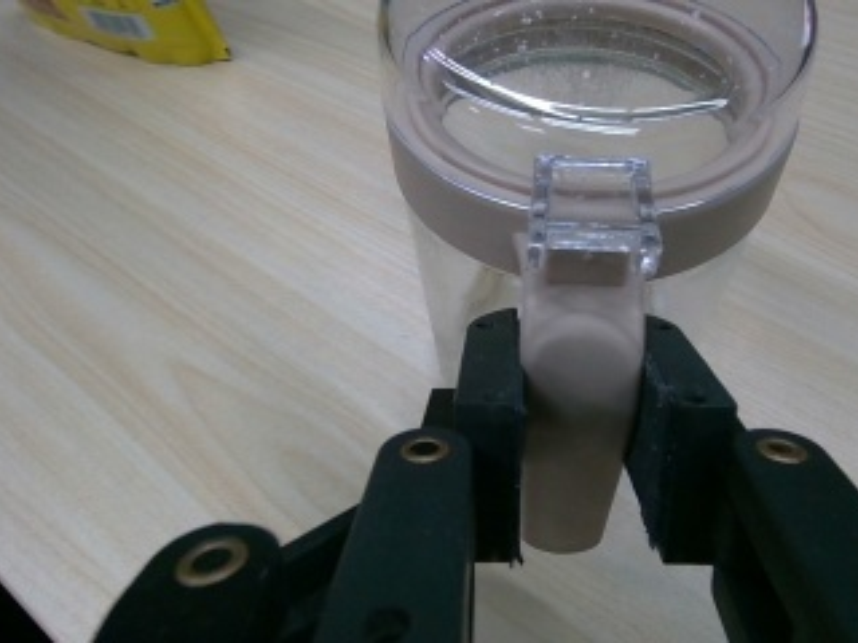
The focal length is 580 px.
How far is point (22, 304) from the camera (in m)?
0.198
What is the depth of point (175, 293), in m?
0.201
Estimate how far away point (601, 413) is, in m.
0.086
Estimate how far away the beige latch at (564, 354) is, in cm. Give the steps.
True size ≈ 1.7 cm
Edges: (521, 354), (642, 354)
Size in the image = 642 − 521 = 121 px
Distance from the camera = focal length × true size / size in the image = 580 × 1.7 / 121 = 8.1 cm
